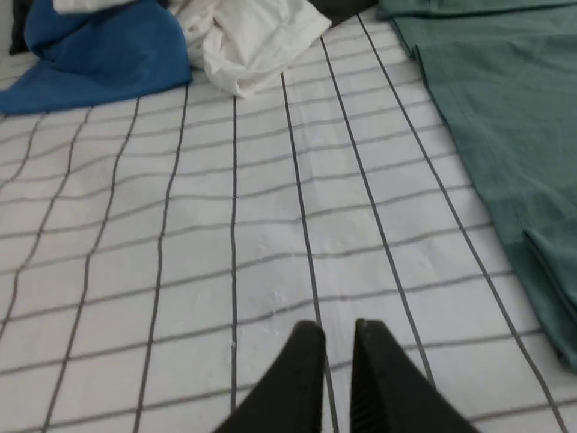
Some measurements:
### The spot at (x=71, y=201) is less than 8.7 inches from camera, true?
No

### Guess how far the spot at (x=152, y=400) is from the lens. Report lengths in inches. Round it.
About 10 inches

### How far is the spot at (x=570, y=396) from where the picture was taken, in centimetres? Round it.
About 22 centimetres

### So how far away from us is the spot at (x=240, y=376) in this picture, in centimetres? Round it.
About 27 centimetres

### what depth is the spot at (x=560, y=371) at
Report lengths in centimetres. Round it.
About 23 centimetres

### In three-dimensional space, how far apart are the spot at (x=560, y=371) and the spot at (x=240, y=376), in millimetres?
About 148 millimetres

